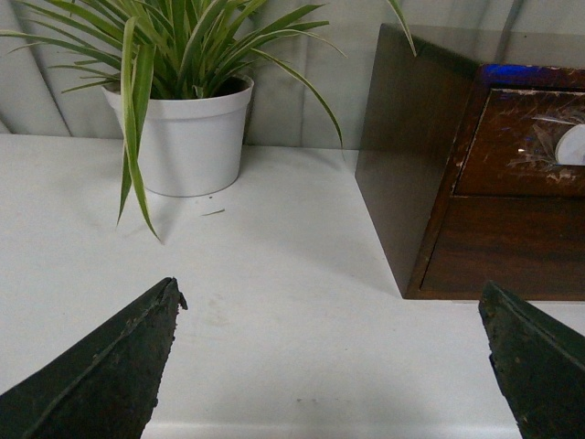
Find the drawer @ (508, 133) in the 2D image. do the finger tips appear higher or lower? Lower.
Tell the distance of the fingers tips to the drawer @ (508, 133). About 8.6 in.
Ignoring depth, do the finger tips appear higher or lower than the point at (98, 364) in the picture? Higher.
